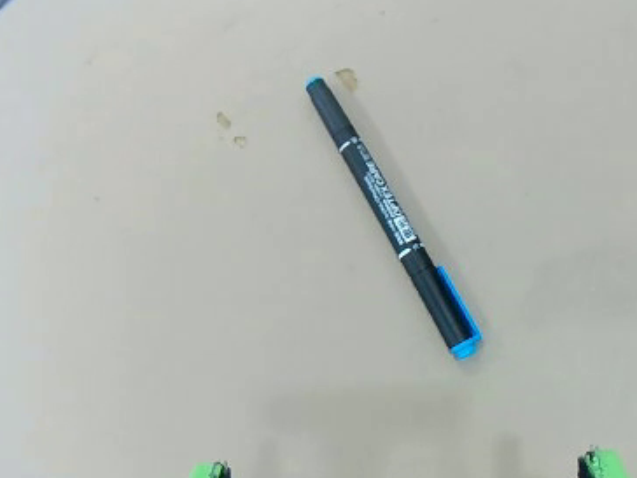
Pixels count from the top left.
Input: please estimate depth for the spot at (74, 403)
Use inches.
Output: 10.8 inches
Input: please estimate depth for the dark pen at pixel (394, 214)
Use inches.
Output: 9.7 inches
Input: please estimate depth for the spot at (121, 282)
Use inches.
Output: 11.0 inches
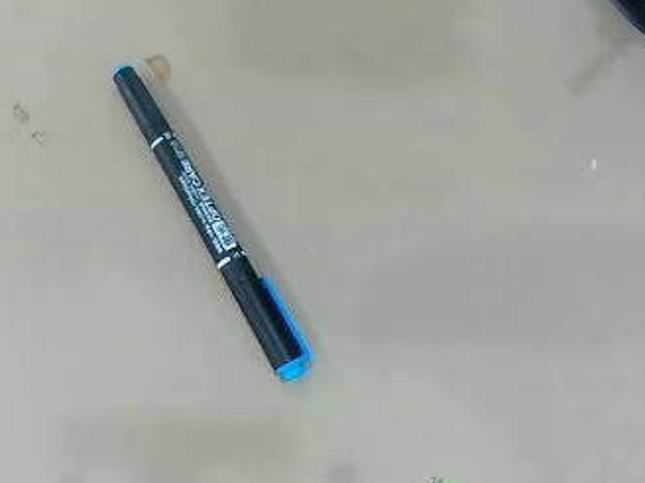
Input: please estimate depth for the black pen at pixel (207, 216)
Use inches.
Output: 9.6 inches
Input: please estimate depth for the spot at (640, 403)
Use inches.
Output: 9.6 inches
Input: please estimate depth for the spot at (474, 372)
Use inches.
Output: 9.6 inches
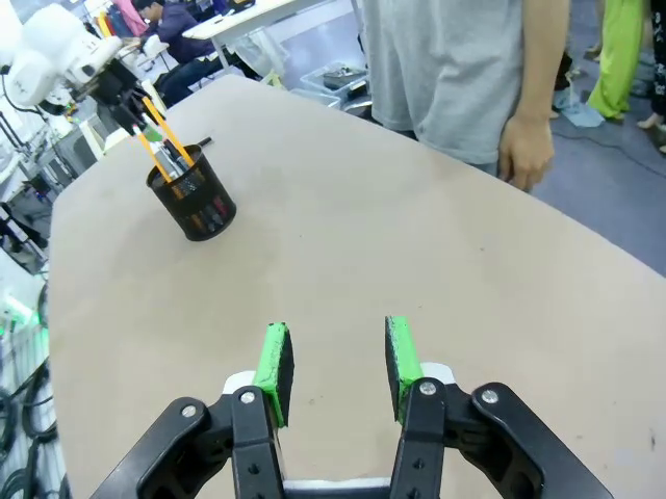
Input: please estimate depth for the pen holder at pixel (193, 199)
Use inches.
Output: 16.9 inches
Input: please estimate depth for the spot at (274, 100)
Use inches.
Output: 27.4 inches
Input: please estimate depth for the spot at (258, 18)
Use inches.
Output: 58.7 inches
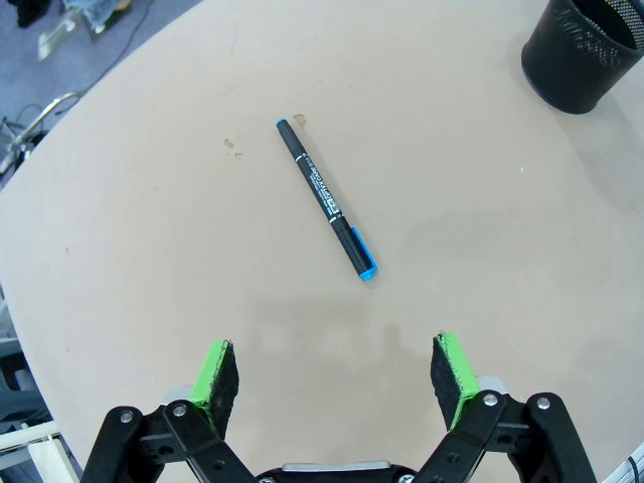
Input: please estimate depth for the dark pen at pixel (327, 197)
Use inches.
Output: 9.6 inches
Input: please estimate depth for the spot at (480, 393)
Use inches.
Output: 3.8 inches
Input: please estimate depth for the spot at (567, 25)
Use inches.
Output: 6.3 inches
